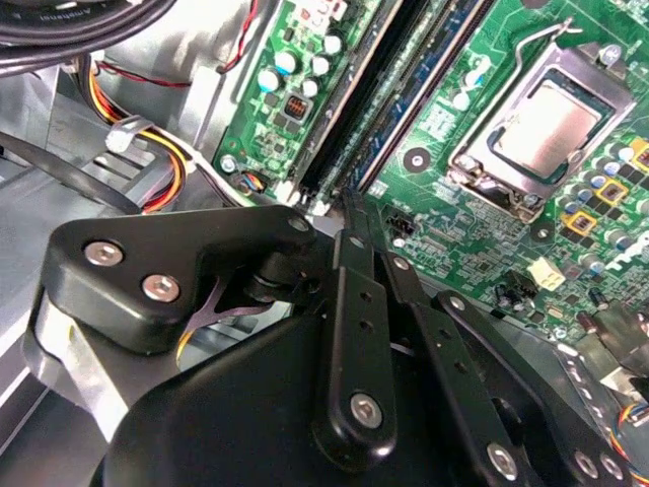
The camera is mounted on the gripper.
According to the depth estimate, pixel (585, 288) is two hundred thirteen millimetres from the camera.
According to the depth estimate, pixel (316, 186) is one hundred eighty-one millimetres from the camera.
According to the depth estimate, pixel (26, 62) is one hundred seven millimetres from the camera.
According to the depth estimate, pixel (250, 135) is one hundred seventy-eight millimetres from the camera.
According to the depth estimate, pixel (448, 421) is seventy-four millimetres from the camera.
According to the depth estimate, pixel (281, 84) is one hundred sixty-two millimetres from the camera.
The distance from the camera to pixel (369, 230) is one hundred forty-five millimetres.
